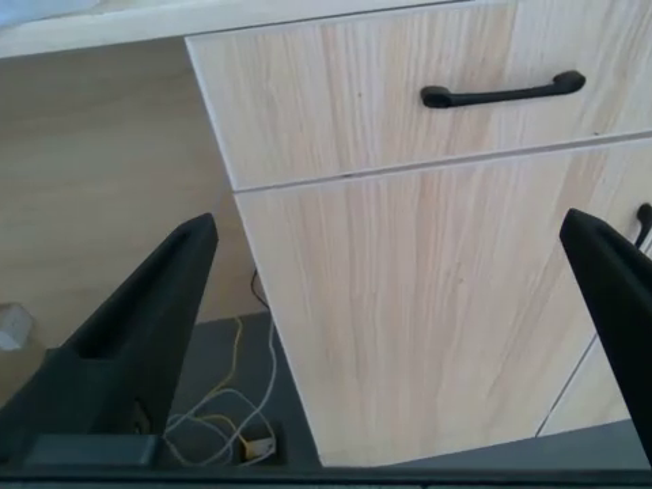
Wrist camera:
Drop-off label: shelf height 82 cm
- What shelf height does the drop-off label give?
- 82 cm
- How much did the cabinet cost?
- The photo can't tell me that.
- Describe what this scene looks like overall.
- A pale wood-grain cabinet with a drawer above and doors below stands on a dark grey floor, with dark handles on its front. To its left is an open space with a wooden panel at the back and some loose white and yellow cables on the floor. Two black gripper fingers reach in from the sides of the view.
- I'd like the distance from the camera to the black handle near 504,93. In mm, please. Roughly is fine.
- approximately 337 mm
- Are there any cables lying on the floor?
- Yes, there are.
